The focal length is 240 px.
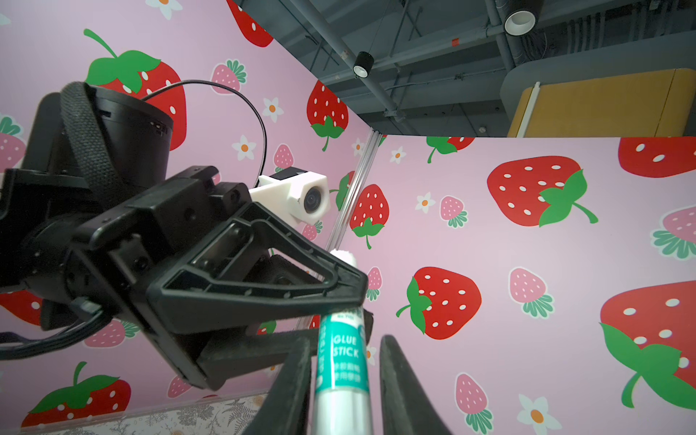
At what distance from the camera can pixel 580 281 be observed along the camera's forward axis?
1.463ft

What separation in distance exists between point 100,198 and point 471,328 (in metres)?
0.632

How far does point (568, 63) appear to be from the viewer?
1580 mm

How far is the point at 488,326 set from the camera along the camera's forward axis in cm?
52.0

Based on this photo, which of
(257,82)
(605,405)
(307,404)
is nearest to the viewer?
(307,404)

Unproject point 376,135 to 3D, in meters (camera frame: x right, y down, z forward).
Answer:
(0.123, -0.274, 0.912)

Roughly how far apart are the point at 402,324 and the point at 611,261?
1.422ft

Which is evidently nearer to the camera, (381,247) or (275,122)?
(275,122)

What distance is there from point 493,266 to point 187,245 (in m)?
0.607

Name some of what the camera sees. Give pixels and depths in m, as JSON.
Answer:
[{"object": "label", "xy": [344, 346], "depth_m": 0.084}]

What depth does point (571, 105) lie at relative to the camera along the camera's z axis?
1.551 metres

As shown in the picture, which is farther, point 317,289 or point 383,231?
point 383,231

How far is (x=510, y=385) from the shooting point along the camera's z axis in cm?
46.6

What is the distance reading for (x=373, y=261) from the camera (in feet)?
2.543

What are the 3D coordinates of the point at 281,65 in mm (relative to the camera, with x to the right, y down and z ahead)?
(-169, -374, 659)

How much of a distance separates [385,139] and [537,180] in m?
0.502

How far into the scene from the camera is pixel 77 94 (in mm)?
128

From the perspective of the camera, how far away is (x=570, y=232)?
1.566 ft
